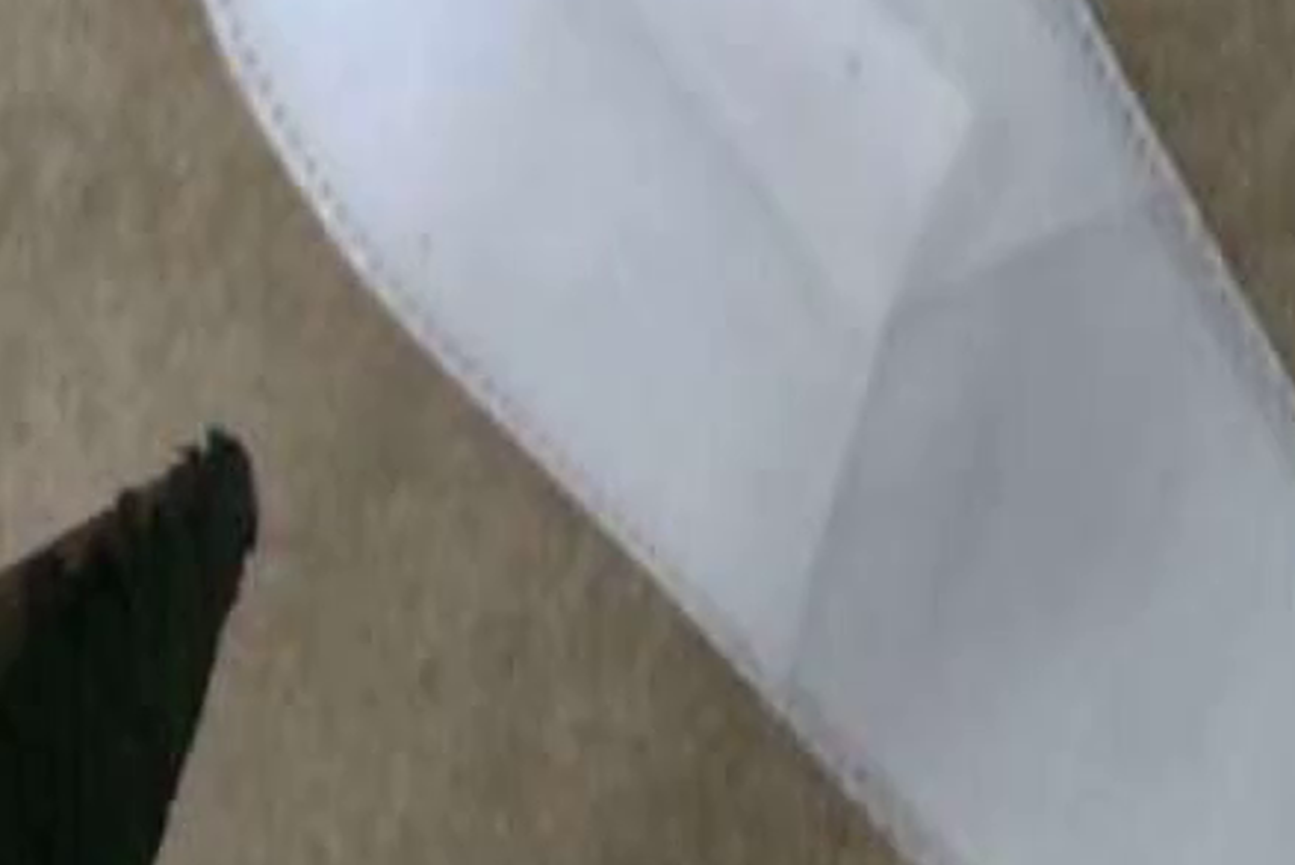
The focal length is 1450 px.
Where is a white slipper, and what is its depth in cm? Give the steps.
Location: (641, 1)
Edge pixels: (522, 444), (1133, 105)
Size in the image = sqrt((1133 - 522)^2 + (444 - 105)^2) = 699 px
Real size: about 11.0 cm
Depth = focal length * real size / size in the image = 1450 * 11.0 / 699 = 22.8 cm
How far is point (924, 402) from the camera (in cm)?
24.2
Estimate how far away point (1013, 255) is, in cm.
23.7
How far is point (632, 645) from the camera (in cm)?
25.8
